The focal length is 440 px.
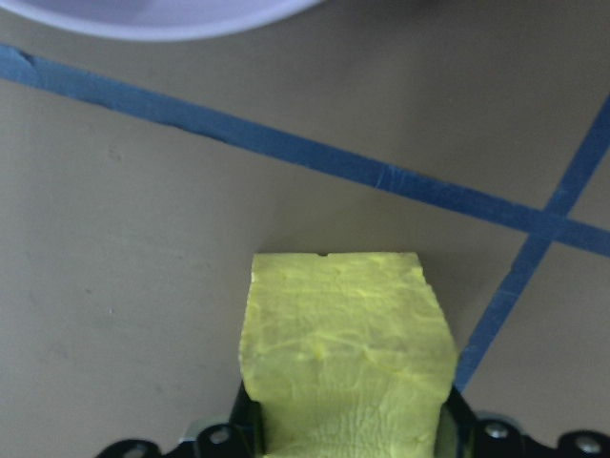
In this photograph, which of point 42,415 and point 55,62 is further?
point 42,415

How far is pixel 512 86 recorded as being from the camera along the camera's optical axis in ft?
0.471

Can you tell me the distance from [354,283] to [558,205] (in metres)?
0.081

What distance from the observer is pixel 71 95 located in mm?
146

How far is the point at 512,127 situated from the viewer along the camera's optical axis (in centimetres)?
14.9

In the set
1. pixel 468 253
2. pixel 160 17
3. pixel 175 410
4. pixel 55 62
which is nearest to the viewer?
pixel 160 17

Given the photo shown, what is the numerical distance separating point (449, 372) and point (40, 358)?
17.2 centimetres

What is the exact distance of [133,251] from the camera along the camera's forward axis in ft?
0.556

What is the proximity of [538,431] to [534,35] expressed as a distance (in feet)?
0.575

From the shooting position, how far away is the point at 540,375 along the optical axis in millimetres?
193

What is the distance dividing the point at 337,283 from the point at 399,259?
2.9cm

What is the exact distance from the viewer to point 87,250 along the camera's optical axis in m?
0.169

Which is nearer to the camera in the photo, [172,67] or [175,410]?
[172,67]

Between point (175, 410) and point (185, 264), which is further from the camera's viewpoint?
point (175, 410)

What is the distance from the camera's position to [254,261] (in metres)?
0.164

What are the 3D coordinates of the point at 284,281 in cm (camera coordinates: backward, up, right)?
(-15.0, -1.9, -0.9)

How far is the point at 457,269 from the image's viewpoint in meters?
0.171

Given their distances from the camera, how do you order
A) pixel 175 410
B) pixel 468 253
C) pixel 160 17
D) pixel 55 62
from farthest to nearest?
pixel 175 410 > pixel 468 253 > pixel 55 62 > pixel 160 17

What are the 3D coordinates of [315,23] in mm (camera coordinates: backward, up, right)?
(-136, 63, 2)

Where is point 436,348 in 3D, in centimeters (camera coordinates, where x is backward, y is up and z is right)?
(-11.9, -3.3, 3.4)

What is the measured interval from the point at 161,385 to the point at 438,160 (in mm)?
152

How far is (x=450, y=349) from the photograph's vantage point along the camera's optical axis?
4.71 inches

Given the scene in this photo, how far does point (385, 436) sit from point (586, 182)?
4.41 inches
